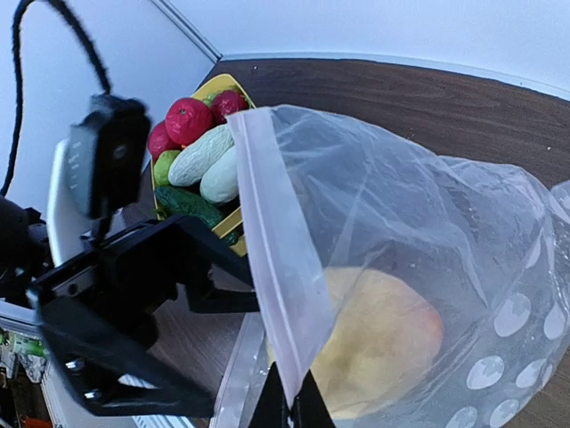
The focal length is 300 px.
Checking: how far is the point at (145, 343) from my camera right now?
About 15.6 cm.
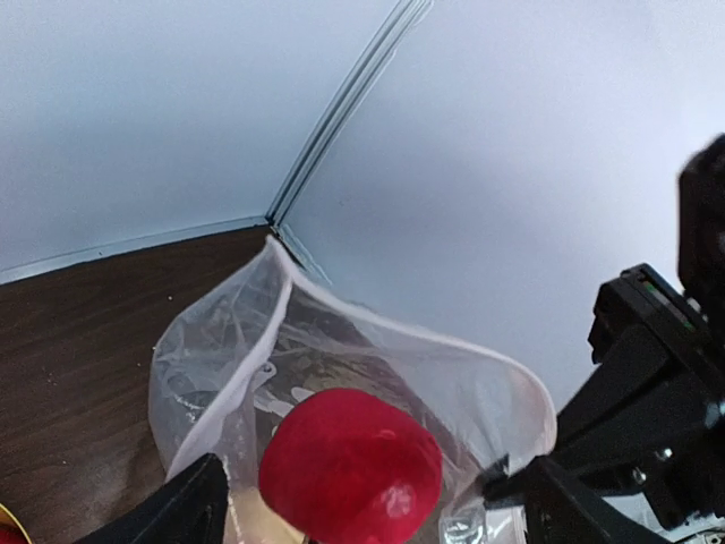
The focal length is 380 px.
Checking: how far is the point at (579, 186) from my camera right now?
About 47.4 cm.
